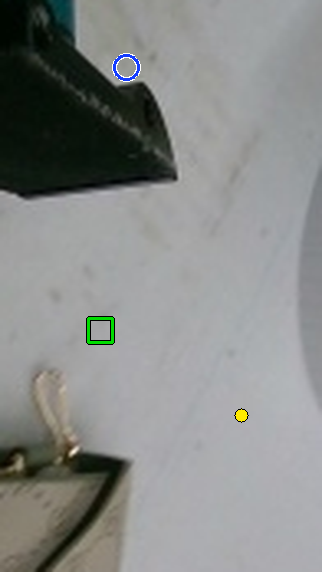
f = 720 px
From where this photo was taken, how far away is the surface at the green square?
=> Approx. 22.7 cm.
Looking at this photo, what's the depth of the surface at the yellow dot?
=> Approx. 28.3 cm.
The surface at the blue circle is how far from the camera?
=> Approx. 23.2 cm.
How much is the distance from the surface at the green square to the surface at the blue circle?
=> Approx. 8.2 cm.
